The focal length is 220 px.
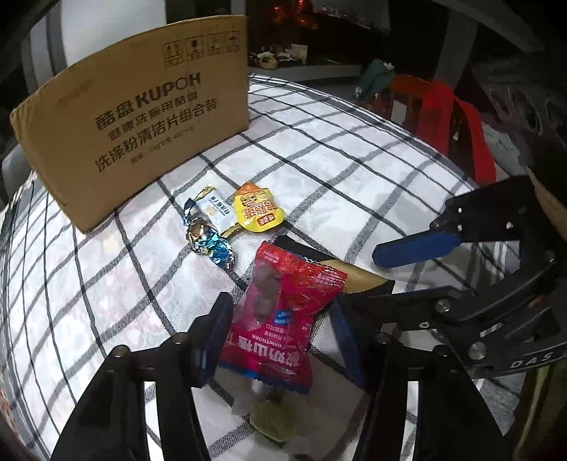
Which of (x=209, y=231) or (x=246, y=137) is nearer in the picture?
(x=209, y=231)

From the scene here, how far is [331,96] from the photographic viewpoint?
1.089 feet

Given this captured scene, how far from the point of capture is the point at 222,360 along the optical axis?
0.346 feet

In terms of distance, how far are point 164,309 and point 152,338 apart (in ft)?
0.072

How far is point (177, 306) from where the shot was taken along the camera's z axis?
0.422 ft

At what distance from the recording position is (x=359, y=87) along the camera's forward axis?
449 mm

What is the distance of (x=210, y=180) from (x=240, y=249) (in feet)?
0.278

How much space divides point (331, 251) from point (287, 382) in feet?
0.312

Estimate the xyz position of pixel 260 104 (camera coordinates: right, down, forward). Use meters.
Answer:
(-0.032, -0.220, 0.301)

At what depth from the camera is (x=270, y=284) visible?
0.115 meters

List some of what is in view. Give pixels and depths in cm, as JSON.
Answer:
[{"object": "pale green wrapped sweet", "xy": [273, 417], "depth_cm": 8.8}, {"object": "red hawthorn snack packet", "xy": [280, 318], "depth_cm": 10.7}]

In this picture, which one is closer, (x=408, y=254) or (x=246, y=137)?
(x=408, y=254)

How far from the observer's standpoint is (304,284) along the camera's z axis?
0.112 meters

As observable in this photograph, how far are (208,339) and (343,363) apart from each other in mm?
82

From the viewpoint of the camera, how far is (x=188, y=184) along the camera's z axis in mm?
192

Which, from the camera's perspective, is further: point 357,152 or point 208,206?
point 357,152

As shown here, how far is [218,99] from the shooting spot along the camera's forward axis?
18.4 cm

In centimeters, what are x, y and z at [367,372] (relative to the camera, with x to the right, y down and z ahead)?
(3.1, 4.8, 6.4)
